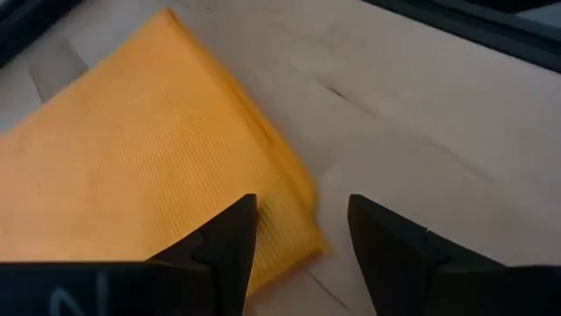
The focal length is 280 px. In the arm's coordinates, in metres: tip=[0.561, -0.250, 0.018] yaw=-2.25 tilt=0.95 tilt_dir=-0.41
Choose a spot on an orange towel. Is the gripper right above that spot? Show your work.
Orange towel: pixel (151, 144)
Spot straight below the gripper: (317, 220)
Gap right in the picture ≈ -0.090 m
Gap up in the picture ≈ 0.052 m
Picture right, in the arm's axes = (cos(yaw), sin(yaw)) = (cos(-2.25), sin(-2.25)) = (-0.628, -0.778)
Picture up, in the arm's axes = (-sin(yaw), cos(yaw)) = (0.778, -0.628)
Move = gap right × picture right + gap up × picture up = -0.090 × (-0.628, -0.778) + 0.052 × (0.778, -0.628) = (0.097, 0.037) m
New position = tip + move = (0.561, -0.250) + (0.097, 0.037) = (0.658, -0.213) m
Length of the move = √(0.097² + 0.037²) = 0.104 m
Lined up (within 0.02 m)? 0.104 ≥ 0.02, so no
